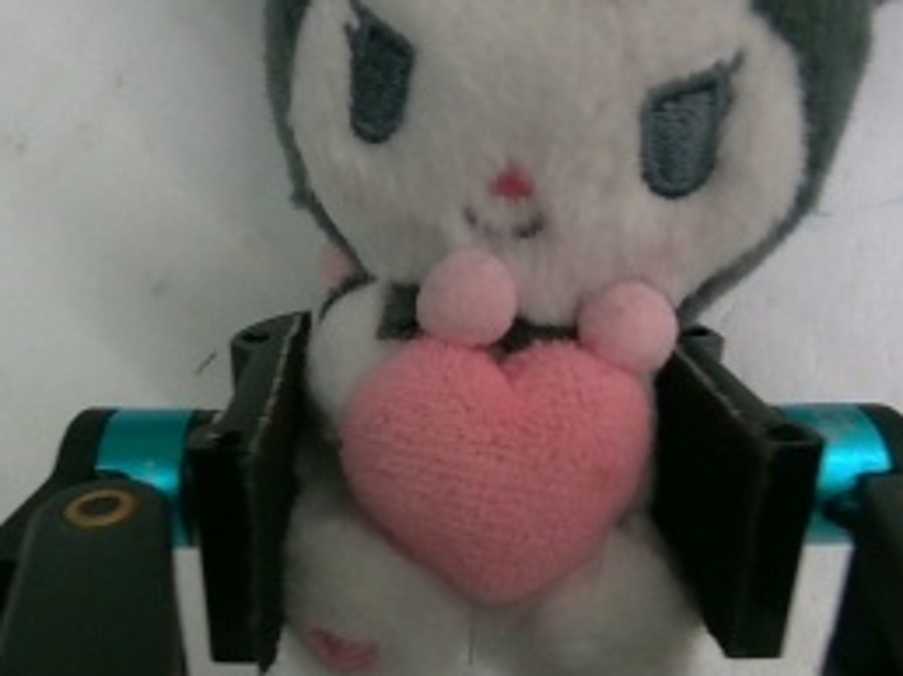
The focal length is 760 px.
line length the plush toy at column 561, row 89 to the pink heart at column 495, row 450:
3.2 cm.
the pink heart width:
2.6 cm.
